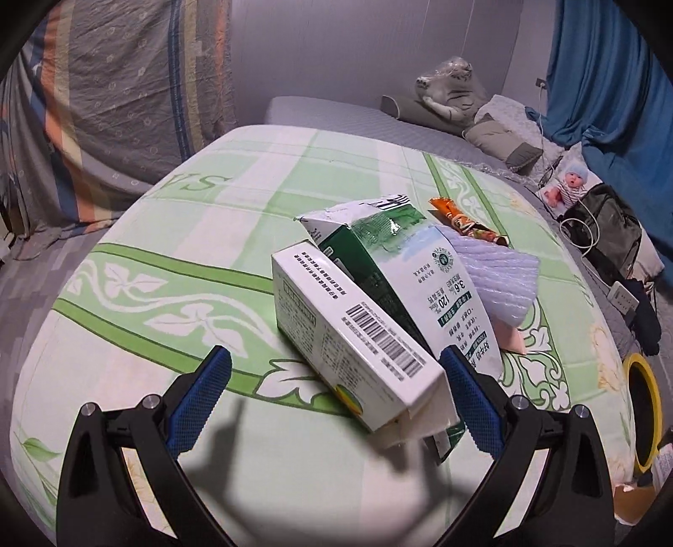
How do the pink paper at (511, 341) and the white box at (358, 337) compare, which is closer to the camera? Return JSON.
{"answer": "white box"}
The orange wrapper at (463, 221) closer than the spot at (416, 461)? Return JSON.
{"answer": false}
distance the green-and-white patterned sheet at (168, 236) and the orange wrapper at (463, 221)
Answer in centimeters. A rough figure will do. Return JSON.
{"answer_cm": 32}
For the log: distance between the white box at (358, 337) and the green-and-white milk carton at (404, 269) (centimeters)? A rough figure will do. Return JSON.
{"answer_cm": 4}
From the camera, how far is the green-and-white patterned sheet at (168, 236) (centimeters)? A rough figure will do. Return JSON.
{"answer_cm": 21}
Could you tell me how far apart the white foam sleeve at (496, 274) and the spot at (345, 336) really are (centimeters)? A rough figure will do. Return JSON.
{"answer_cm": 13}
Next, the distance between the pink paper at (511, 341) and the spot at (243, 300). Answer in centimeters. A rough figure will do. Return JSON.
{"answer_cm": 23}
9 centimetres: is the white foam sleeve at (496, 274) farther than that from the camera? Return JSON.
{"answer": true}
